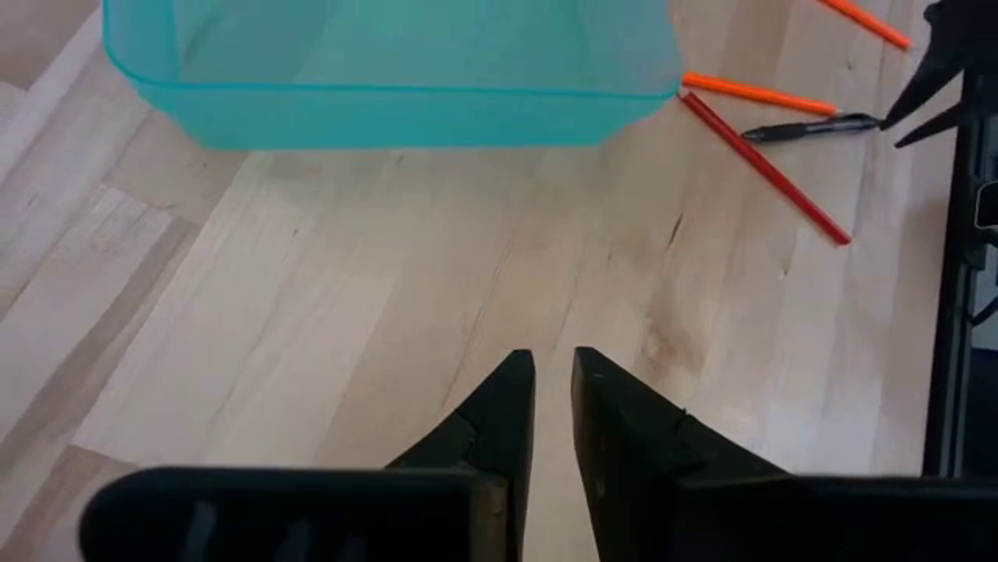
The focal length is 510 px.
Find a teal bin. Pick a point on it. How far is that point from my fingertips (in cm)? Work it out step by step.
Where the fingertips would meet: at (550, 374), depth ≈ 11.0 cm
Teal bin: at (292, 72), depth ≈ 27.4 cm
Forward = object depth - fingertip depth = 27.4 - 11.0 = 16.4 cm
Right of the fingertips ≈ -12.6 cm
Down from the fingertips ≈ -13.6 cm
Distance = sqrt(forward^2 + right^2 + down^2) = sqrt(16.4^2 + (-12.6)^2 + (-13.6)^2) = 24.8 cm
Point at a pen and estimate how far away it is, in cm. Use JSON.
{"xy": [858, 122], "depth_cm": 39.4}
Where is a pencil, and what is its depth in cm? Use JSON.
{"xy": [782, 181], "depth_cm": 35.7}
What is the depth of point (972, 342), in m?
0.38
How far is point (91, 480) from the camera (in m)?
0.22
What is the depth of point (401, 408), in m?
0.26
